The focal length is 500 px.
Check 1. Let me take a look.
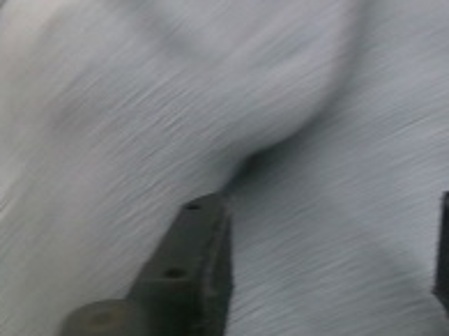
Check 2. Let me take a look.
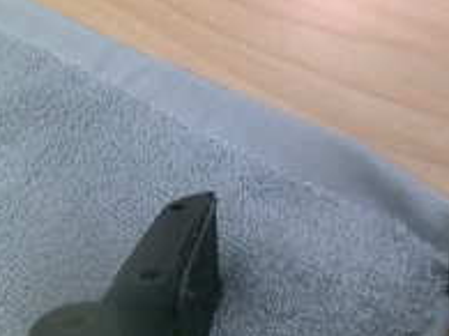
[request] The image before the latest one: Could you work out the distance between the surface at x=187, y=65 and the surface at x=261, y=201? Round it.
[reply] Around 6 centimeters, point to point.
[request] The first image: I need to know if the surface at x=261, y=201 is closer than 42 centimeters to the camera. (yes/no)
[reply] Yes
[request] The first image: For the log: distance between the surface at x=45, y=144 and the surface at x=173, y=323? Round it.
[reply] They're about 15 centimeters apart.
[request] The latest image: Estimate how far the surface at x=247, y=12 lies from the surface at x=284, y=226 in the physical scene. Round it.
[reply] It's about 9 centimeters.
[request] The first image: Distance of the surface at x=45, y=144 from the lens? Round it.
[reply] Roughly 20 centimeters.
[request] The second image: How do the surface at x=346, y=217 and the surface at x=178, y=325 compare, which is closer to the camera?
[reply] The nearer one is the surface at x=178, y=325.
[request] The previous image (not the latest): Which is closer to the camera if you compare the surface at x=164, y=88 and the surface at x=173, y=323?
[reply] That would be the surface at x=173, y=323.
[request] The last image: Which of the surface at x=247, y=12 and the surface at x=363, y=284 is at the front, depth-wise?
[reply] The surface at x=363, y=284 is closer to the camera.
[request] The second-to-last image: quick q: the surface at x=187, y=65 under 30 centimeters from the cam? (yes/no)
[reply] Yes
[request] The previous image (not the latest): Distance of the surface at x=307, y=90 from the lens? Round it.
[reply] I'd estimate 18 centimeters.
